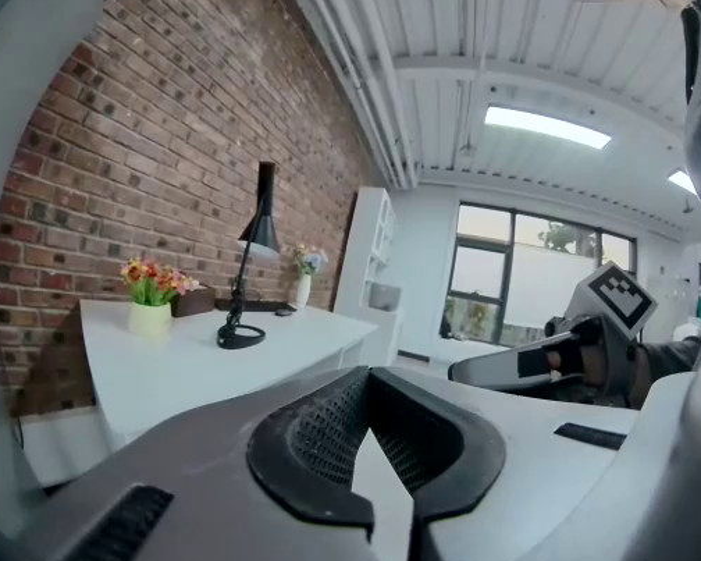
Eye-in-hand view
<question>Tell which is farther away: the lamp near x=260, y=233 or pixel x=209, y=398.</question>
<answer>lamp near x=260, y=233</answer>
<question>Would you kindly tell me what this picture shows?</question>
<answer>A wide-angle view past a gripper's black jaws shows a white desk with a black lamp and flowers by a brick wall, with windows and a second gripper-like device to the right.</answer>
<question>Now determine: pixel x=487, y=196 or pixel x=347, y=198, which is farther from the camera?</question>
<answer>pixel x=487, y=196</answer>
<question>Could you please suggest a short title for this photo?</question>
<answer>Gripper's View of a Bright Workspace</answer>
<question>How much distance separates the camera from pixel x=415, y=199? Give it in m.</question>
<answer>3.00</answer>
<question>Pixel x=543, y=196 is how far from the camera? Give it in m.</question>
<answer>2.26</answer>
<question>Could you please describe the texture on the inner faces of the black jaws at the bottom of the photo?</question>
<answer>They have a mesh-like texture full of small holes.</answer>
